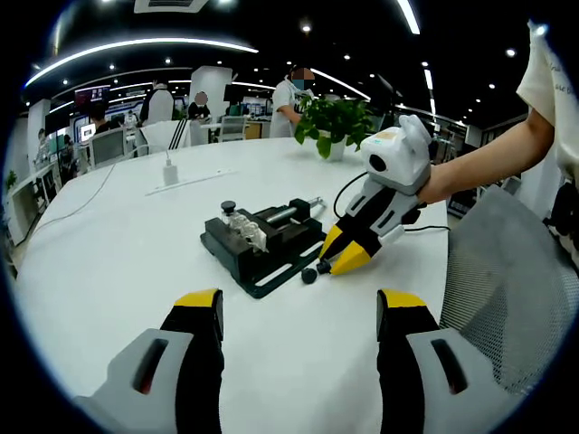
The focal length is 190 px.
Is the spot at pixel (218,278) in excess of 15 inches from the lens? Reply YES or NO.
NO
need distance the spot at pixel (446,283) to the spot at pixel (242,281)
11.6 inches
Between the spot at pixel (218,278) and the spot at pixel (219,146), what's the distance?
37.2 inches
